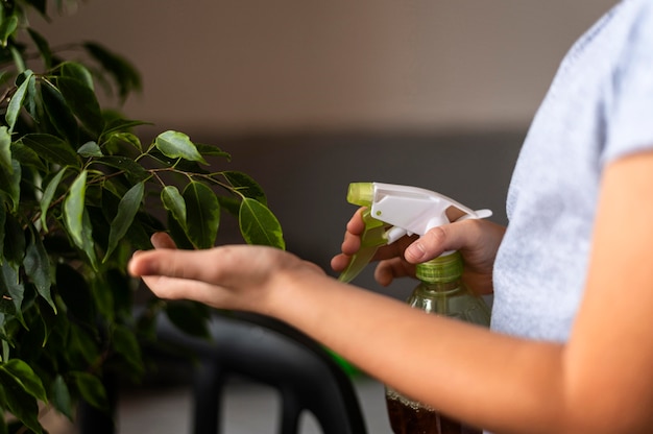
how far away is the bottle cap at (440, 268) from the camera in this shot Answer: around 87.9 cm
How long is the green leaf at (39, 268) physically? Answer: around 5.8 cm
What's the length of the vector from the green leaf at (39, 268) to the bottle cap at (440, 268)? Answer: around 27.6 cm
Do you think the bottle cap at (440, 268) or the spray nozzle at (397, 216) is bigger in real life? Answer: the spray nozzle
